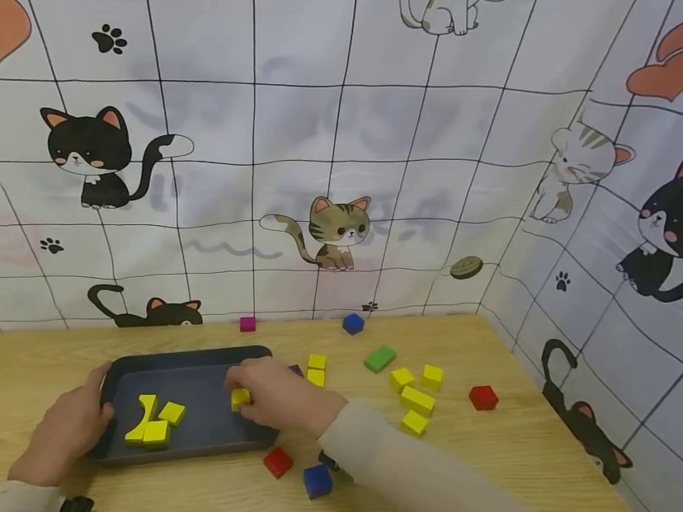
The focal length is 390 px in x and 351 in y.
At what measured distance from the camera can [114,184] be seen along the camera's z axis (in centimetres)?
52.9

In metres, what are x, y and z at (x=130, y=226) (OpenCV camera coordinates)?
(-0.333, -0.052, 0.584)

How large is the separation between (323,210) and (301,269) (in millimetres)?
142

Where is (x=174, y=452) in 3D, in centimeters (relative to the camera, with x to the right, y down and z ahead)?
(-23.6, 30.8, 54.1)

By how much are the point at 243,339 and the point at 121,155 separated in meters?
0.420

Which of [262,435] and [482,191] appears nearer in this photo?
[262,435]

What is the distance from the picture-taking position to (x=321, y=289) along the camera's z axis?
29.68 inches

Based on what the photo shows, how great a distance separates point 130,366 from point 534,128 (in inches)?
30.98

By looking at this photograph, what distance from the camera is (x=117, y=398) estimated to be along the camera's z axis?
1.935ft

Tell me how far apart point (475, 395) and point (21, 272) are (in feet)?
2.557

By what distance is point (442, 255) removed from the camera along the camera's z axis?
758 mm

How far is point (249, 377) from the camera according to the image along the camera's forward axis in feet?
1.640

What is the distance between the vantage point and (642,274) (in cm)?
50.0

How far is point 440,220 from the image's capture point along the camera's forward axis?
70.7 cm

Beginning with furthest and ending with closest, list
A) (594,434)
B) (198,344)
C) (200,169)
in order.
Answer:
(198,344) > (594,434) > (200,169)

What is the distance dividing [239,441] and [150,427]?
0.128 m

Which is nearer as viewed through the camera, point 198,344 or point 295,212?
point 295,212

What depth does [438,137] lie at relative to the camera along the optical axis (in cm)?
60.1

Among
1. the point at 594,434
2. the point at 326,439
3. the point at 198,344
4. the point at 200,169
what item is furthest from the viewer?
the point at 198,344

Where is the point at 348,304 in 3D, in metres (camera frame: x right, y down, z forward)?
(0.013, 0.108, 0.794)

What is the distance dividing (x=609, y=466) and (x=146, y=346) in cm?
74.3

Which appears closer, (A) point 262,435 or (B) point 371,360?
(A) point 262,435

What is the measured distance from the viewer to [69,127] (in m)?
0.460
